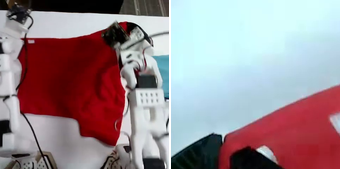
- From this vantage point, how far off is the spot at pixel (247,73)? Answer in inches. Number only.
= 11.3
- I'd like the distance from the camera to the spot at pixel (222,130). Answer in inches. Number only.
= 11.1
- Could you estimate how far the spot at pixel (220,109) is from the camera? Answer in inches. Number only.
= 11.3
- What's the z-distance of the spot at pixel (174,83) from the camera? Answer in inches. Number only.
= 12.2
